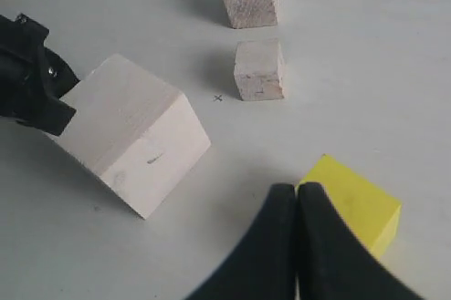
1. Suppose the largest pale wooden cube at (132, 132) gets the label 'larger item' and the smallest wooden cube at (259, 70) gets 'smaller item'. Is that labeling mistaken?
no
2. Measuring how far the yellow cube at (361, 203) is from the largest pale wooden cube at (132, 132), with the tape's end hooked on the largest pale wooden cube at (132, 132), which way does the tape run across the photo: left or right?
right
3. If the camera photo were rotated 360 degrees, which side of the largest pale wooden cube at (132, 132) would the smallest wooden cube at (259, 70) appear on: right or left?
right
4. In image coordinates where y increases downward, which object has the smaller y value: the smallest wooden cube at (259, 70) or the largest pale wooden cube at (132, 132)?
the smallest wooden cube
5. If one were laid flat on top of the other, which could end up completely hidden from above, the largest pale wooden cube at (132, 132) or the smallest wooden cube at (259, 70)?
the smallest wooden cube
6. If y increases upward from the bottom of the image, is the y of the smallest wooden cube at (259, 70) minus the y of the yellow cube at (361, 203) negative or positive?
positive
